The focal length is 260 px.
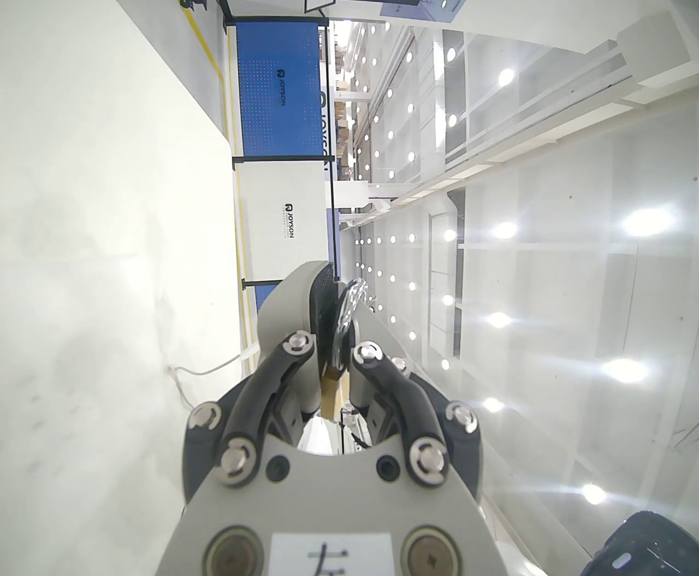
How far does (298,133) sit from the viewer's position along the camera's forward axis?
112.53 inches

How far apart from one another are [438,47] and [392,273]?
676.4 centimetres

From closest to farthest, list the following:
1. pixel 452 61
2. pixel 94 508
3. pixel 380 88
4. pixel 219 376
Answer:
pixel 94 508, pixel 219 376, pixel 452 61, pixel 380 88

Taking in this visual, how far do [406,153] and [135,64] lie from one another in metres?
9.204

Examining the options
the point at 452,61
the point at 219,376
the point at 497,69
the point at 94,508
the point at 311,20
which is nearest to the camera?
the point at 94,508

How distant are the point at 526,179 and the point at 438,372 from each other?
622.2 cm

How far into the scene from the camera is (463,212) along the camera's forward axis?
7.491 metres

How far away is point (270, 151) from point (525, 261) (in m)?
6.256

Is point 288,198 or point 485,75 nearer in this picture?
point 288,198

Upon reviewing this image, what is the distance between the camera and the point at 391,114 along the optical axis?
8.391 meters

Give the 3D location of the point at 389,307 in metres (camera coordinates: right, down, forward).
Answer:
(1.904, 0.761, 10.071)

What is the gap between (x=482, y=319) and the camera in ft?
23.890

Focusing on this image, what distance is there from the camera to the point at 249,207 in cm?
300.5

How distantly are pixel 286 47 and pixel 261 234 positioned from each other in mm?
2024

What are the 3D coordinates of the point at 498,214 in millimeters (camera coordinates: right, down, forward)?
(4108, -1896, 6620)

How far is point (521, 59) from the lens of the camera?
507.2 cm

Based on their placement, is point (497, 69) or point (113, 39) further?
point (497, 69)

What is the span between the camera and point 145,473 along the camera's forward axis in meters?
0.261

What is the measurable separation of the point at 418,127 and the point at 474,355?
22.794ft

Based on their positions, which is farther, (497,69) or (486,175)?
(486,175)

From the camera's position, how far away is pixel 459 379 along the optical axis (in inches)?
317.67

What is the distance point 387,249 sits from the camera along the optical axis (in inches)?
391.94

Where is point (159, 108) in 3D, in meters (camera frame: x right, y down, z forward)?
(-0.212, -0.212, 0.292)
